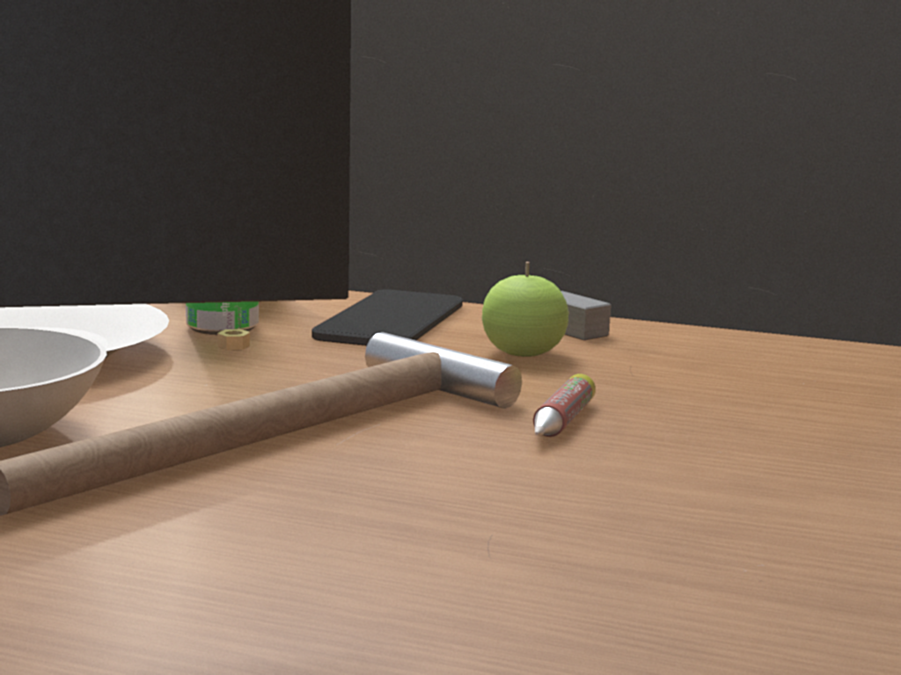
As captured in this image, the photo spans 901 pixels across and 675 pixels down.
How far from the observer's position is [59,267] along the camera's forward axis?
514 millimetres

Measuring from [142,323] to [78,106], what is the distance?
436mm

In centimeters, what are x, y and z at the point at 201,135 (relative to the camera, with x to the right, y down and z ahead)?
(-9.7, -7.9, 51.4)

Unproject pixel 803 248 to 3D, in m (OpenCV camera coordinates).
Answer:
(0.340, -0.086, 1.268)

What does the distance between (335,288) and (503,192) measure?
829 mm

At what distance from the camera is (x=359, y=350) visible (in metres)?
0.926

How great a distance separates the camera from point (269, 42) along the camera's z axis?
0.511 m

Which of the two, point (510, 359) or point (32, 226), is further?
point (510, 359)

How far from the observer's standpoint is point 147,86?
50.5 centimetres

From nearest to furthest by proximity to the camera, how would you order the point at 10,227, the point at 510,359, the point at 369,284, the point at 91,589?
the point at 10,227 < the point at 91,589 < the point at 510,359 < the point at 369,284

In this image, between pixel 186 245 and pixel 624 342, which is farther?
pixel 624 342

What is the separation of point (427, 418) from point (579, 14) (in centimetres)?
64.3

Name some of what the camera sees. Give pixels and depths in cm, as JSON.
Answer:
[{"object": "phone", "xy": [387, 316], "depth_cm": 99.1}, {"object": "marker", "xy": [564, 405], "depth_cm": 75.3}]

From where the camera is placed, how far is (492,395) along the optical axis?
0.791 m

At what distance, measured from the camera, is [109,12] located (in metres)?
0.495

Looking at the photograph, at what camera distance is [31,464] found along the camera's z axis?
0.615 metres

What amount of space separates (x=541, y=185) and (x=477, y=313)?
0.330 metres

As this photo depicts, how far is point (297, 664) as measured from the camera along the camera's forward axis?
1.593ft
